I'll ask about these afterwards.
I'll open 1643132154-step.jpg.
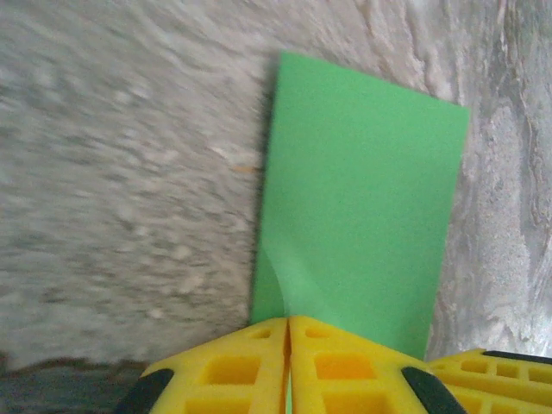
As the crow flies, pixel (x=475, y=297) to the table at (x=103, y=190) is 19 centimetres.
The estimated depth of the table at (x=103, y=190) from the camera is 6 centimetres.
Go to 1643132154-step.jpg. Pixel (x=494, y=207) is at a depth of 17 centimetres.
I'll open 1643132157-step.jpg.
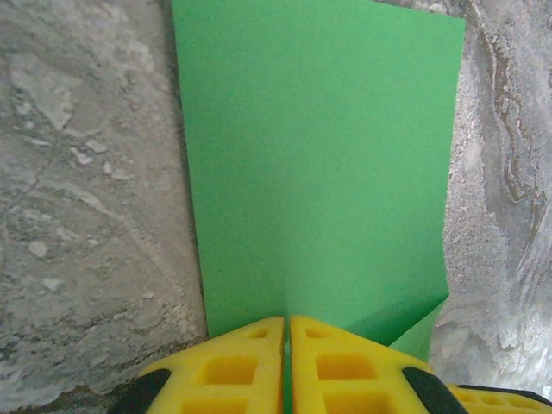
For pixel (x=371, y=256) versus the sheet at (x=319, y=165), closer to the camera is the sheet at (x=319, y=165).
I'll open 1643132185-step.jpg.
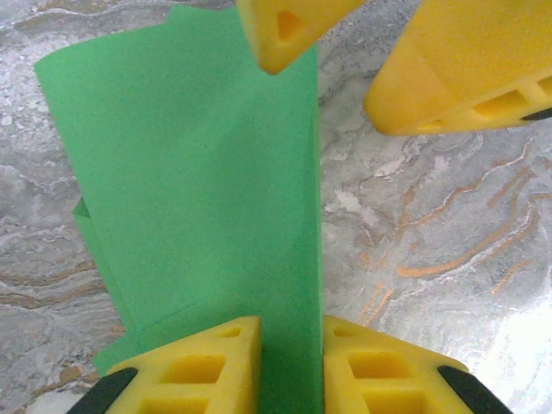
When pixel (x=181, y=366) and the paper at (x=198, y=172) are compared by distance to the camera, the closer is pixel (x=181, y=366).
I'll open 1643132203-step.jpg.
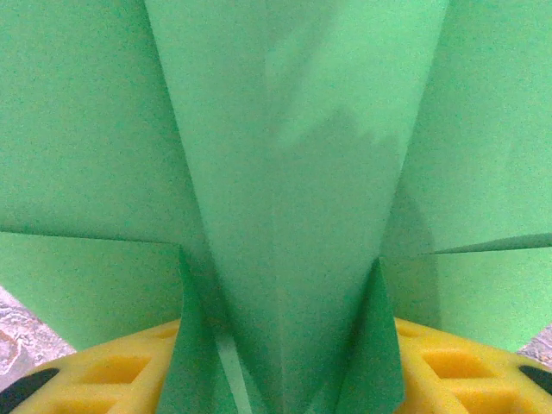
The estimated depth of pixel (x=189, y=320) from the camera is 8 centimetres.
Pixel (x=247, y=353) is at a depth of 8 centimetres.
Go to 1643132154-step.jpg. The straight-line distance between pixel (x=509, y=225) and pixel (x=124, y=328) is 21 centimetres.
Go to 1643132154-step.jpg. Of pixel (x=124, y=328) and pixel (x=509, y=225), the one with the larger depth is pixel (x=509, y=225).
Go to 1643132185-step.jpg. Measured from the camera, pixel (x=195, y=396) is 6 centimetres away.
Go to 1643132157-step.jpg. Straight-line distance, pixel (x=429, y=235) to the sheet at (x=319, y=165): 6 centimetres.
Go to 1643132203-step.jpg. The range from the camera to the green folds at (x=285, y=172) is 6 centimetres.
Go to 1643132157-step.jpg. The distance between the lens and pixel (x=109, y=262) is 6 centimetres.
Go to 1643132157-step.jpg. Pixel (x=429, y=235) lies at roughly 13 centimetres from the camera.
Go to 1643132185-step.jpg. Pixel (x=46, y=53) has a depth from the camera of 13 centimetres.
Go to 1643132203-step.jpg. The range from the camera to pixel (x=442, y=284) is 8 centimetres.
